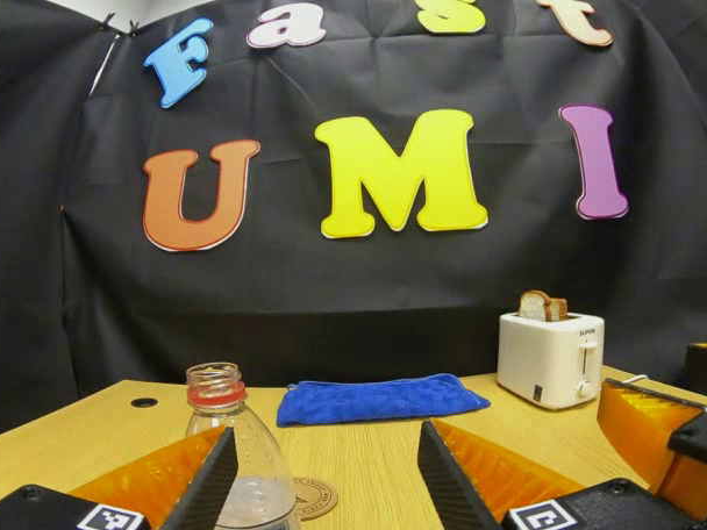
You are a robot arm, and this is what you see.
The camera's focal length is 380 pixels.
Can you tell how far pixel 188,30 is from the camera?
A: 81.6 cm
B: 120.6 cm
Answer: A
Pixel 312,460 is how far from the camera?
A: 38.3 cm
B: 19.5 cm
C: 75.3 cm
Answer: A
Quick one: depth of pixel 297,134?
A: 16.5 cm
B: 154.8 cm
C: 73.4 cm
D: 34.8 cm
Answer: C
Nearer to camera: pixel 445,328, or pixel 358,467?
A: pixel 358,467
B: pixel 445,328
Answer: A
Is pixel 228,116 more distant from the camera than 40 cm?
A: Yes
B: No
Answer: A
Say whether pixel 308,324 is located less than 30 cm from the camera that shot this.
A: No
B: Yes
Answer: A
